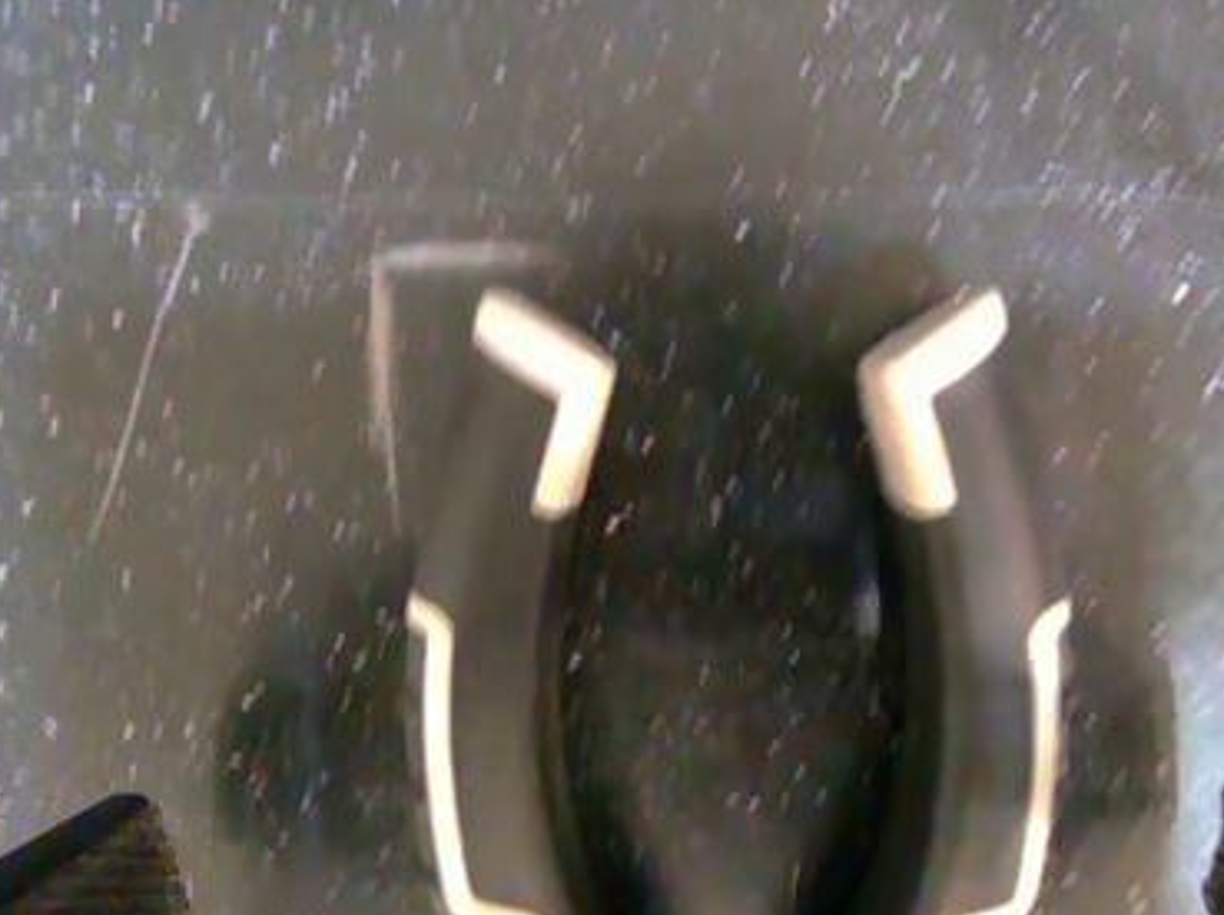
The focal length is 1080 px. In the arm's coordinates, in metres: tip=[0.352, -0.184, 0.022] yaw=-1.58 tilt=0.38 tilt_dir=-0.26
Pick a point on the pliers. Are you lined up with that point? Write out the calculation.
Pliers: at (502, 694)
Where the gripper would land: (670, 817)
Error right in the image ≈ -0.014 m
Error up in the image ≈ 0.017 m
Image right, in the arm's axes = (cos(yaw), sin(yaw)) = (cos(-1.58), sin(-1.58)) = (-0.009, -1.000)
Image up, in the arm's axes = (-sin(yaw), cos(yaw)) = (1.000, -0.009)
Move = error right × image right + error up × image up = -0.014 × (-0.009, -1.000) + 0.017 × (1.000, -0.009) = (0.017, 0.014) m
Target = tip + move = (0.352, -0.184) + (0.017, 0.014) = (0.369, -0.170) m
Length of the move = √(0.017² + 0.014²) = 0.022 m
Lined up (within 0.02 m)? 0.022 ≥ 0.02, so no
